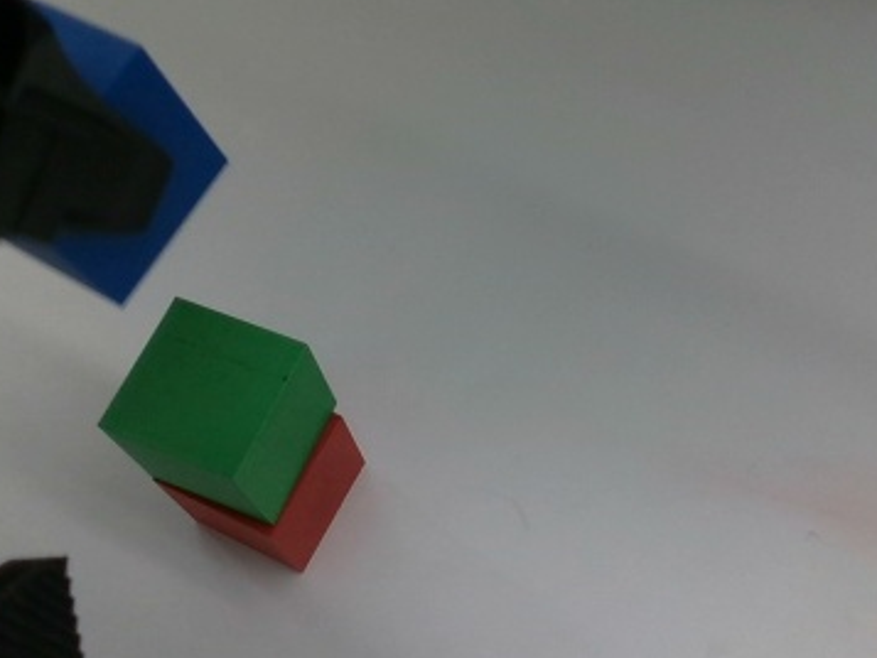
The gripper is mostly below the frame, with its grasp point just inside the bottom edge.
Taken left-right from the claw, the green cube is located 3 inches left.
The fingertips would draw even with the green cube after a forward move of 8 inches.
